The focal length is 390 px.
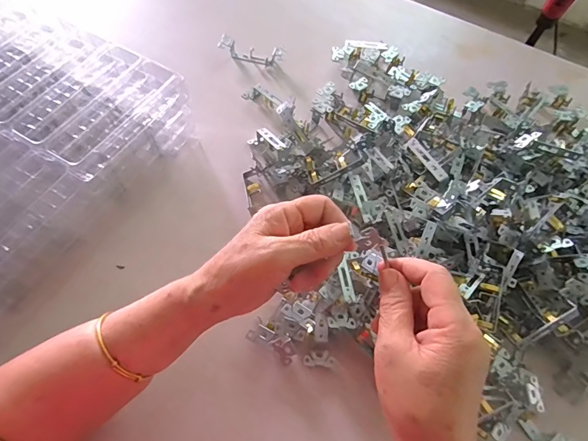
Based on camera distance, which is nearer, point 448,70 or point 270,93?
point 270,93

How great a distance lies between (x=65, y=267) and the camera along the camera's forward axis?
16.82 inches

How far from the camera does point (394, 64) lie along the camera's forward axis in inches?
25.17

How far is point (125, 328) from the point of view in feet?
1.002

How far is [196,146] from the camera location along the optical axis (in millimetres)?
545

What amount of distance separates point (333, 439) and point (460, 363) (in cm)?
19.5

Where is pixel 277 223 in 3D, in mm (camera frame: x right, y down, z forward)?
(-13, 3, 311)

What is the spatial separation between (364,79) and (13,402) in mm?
573

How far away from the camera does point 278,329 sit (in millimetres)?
410

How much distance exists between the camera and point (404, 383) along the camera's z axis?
24.6 centimetres

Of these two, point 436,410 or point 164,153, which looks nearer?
point 436,410

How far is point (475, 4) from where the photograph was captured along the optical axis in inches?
85.58

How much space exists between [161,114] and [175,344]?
0.940 ft

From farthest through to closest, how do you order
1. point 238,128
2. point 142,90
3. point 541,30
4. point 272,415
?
1. point 541,30
2. point 238,128
3. point 142,90
4. point 272,415

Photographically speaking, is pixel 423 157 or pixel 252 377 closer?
pixel 252 377

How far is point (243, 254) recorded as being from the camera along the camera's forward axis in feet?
0.956

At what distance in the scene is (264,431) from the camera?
37.4 centimetres

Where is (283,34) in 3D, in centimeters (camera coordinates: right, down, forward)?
(-1.9, -32.6, 68.7)

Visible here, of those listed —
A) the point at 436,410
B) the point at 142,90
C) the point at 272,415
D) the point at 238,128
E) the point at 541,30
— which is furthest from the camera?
the point at 541,30

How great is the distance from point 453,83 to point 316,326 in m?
0.453

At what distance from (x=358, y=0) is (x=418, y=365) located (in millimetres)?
712

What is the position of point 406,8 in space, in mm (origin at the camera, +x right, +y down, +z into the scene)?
(214, -405, 756)

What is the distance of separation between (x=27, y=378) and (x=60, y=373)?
0.028 metres
